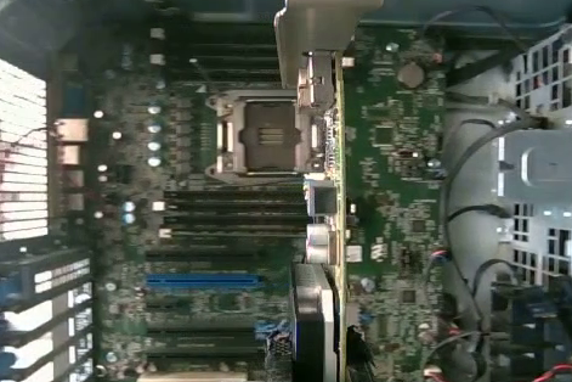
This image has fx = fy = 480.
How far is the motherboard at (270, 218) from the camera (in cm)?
38.9
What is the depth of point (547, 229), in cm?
35.3
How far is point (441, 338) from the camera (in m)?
0.395
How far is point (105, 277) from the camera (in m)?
0.388
